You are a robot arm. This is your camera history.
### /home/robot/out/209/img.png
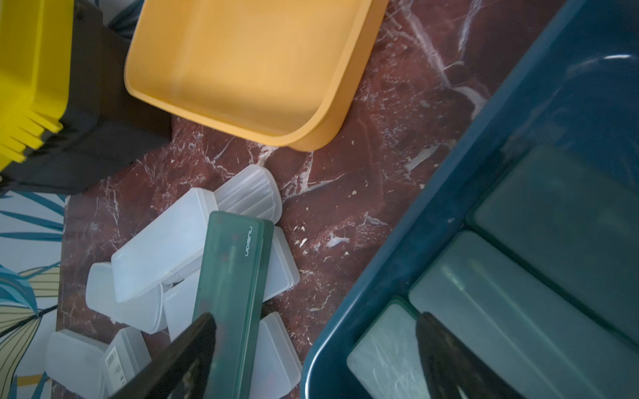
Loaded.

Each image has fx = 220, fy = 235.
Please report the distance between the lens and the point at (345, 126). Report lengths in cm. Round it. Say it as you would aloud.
Twenty-five centimetres

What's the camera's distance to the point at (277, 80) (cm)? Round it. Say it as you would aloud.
Twenty-nine centimetres

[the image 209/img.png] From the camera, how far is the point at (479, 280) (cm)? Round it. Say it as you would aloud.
Sixteen centimetres

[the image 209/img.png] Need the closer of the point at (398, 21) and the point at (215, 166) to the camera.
The point at (398, 21)

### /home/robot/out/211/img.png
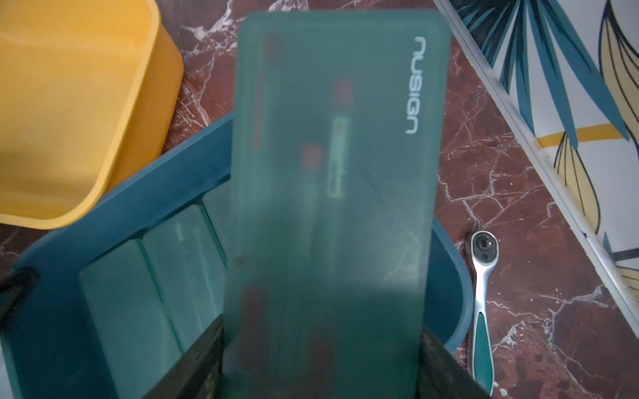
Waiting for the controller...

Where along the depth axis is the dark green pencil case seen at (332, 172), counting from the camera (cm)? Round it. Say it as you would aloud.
Seven centimetres

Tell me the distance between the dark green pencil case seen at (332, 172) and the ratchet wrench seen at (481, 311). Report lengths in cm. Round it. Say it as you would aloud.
Twenty-five centimetres

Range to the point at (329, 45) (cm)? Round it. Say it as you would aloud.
Seven centimetres

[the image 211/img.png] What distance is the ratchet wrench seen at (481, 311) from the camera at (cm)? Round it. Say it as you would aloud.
Twenty-two centimetres

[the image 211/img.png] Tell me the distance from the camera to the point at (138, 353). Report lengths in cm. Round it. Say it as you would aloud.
Twenty-two centimetres

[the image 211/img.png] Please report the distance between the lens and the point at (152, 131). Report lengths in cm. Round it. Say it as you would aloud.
Twenty-five centimetres

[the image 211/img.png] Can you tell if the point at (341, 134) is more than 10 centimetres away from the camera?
No

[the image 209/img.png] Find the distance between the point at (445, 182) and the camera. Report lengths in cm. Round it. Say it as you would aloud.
Fourteen centimetres

